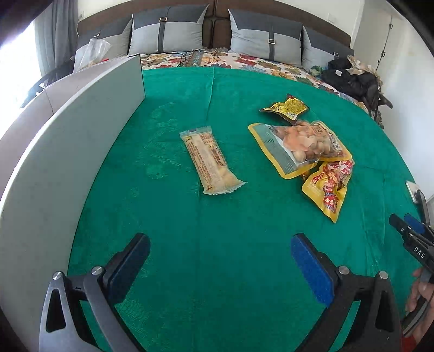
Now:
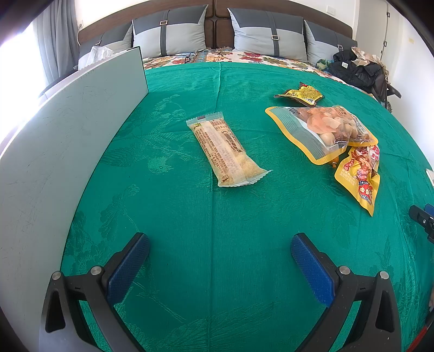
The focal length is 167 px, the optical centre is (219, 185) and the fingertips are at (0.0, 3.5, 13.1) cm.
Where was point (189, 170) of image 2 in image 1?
[181, 177]
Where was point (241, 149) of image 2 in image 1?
[223, 163]
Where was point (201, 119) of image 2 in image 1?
[192, 132]
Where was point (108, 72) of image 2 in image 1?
[111, 83]
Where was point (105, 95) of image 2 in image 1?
[108, 104]
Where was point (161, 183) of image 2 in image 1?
[158, 187]
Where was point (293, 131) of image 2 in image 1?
[270, 147]
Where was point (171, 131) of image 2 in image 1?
[166, 140]
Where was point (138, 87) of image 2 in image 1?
[136, 94]
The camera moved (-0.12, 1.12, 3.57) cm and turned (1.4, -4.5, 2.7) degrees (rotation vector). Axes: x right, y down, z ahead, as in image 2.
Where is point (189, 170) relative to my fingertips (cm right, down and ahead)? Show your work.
Match in image 1: (181, 177)
Lens distortion: small
With the camera's turn undone = (181, 177) rotated by (-1.4, 4.5, -2.7) degrees = (194, 183)
Parallax in y = 183 − 170 = 13 px
Pixels from centre = 183 − 185 = -2 px
Depth = (focal length × move down − pixels from centre × move ahead) ÷ parallax = (167 × 1.12 − (-2) × 3.57) ÷ 13 = (187.04 − (-7.14)) ÷ 13 = 194.18 ÷ 13 = 14.9 cm
Right of the camera = (x − centre x) × depth ÷ focal length = (189 − 219) × 14.9 ÷ 167 = -2.7 cm
Down from the camera = (y − centre y) × depth ÷ focal length = (170 − 185) × 14.9 ÷ 167 = -1.3 cm
Offset = (right, down, depth) − fingertips = (-2.7, -1.3, 14.9) − (0.0, 3.5, 13.1) = (-2.7, -4.8, 1.8) cm
Between the fingers? no
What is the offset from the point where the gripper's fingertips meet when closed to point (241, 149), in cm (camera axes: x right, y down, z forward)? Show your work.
Match in image 1: (223, 163)
Lens distortion: small
With the camera's turn undone = (223, 163) rotated by (-1.4, 4.5, -2.7) degrees = (235, 167)
Parallax in y = 167 − 149 = 18 px
Pixels from centre = 167 − 185 = -18 px
Depth = (focal length × move down − pixels from centre × move ahead) ÷ parallax = (167 × 1.12 − (-18) × 3.57) ÷ 18 = (187.04 − (-64.26)) ÷ 18 = 251.3 ÷ 18 = 14.0 cm
Right of the camera = (x − centre x) × depth ÷ focal length = (241 − 219) × 14.0 ÷ 167 = 1.8 cm
Down from the camera = (y − centre y) × depth ÷ focal length = (149 − 185) × 14.0 ÷ 167 = -3.0 cm
Offset = (right, down, depth) − fingertips = (1.8, -3.0, 14.0) − (0.0, 3.5, 13.1) = (1.8, -6.5, 0.9) cm
Between the fingers? no
